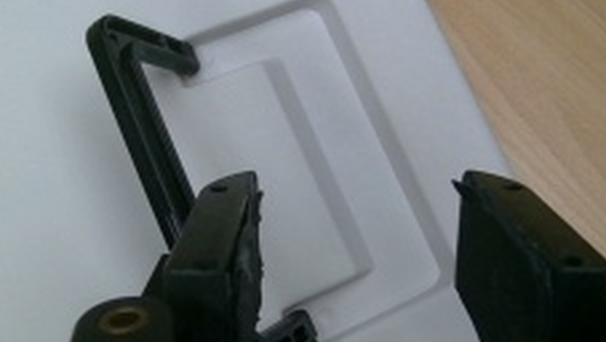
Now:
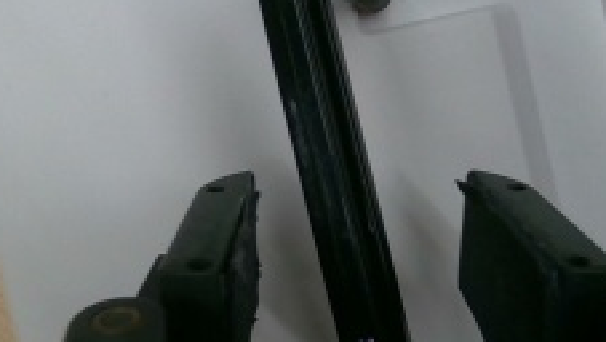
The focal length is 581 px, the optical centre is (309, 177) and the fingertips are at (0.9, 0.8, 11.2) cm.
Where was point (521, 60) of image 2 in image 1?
[293, 89]
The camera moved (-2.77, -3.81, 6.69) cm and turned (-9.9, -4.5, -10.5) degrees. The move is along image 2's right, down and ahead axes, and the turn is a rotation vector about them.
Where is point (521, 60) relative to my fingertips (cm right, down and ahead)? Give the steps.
Same point in image 1: (293, 89)
Lens distortion: small
Corrected for the turn = (293, 89) rotated by (9.9, 4.5, 10.5) degrees = (365, -15)
Parallax in x = 365 - 521 = -156 px
Pixels from centre = 365 - 309 = 56 px
Depth = (focal length · move right - pixels from centre · move ahead) / parallax = (581 · (-2.77) - 56 · 6.69) / (-156) = (-1609.37 - 374.64) / (-156) = -1984.01 / (-156) = 12.7 cm
Right of the camera = (x - centre x) · depth / focal length = (521 - 309) · 12.7 / 581 = 4.6 cm
Down from the camera = (y - centre y) · depth / focal length = (60 - 177) · 12.7 / 581 = -2.6 cm
Offset = (right, down, depth) - fingertips = (4.6, -2.6, 12.7) - (0.9, 0.8, 11.2) = (3.7, -3.4, 1.5) cm
Between the fingers? no
